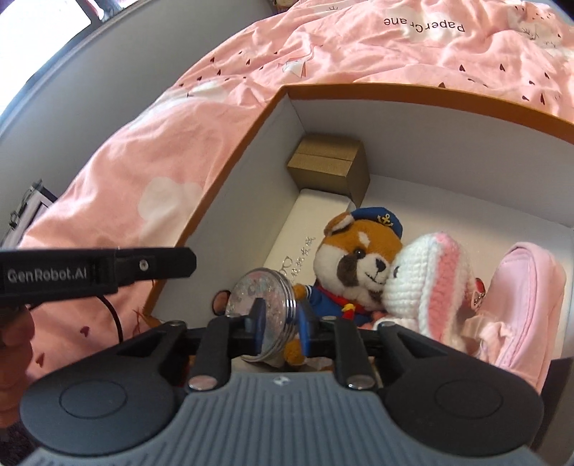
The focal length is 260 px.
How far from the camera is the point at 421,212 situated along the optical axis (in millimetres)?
224

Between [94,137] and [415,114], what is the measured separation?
143.5 cm

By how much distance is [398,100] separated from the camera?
0.165 metres

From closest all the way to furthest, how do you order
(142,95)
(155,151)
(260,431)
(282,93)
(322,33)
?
1. (260,431)
2. (282,93)
3. (155,151)
4. (322,33)
5. (142,95)

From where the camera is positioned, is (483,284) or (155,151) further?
(155,151)

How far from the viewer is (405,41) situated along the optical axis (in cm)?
35.5

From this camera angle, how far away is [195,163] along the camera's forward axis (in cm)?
30.1

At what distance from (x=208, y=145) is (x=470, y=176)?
0.289m

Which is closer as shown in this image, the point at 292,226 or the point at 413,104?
the point at 413,104

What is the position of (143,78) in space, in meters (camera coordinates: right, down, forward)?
(-0.753, -0.884, 1.120)

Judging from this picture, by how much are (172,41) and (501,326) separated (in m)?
1.751

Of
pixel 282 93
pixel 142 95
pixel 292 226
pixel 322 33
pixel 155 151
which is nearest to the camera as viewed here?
pixel 282 93

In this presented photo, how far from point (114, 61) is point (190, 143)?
126.4 centimetres

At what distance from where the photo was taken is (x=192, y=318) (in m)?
0.190

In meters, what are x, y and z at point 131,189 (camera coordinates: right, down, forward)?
(-0.176, -0.061, 0.275)

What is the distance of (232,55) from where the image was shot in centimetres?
51.7

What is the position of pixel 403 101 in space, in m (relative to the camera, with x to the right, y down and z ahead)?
(0.089, -0.102, 0.164)

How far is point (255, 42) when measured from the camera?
509 millimetres

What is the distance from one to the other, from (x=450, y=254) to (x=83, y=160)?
1.483 metres

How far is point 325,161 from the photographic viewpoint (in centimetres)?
22.3

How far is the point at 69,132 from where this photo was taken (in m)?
0.920

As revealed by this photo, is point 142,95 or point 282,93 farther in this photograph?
point 142,95

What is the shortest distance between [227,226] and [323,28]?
0.529 m
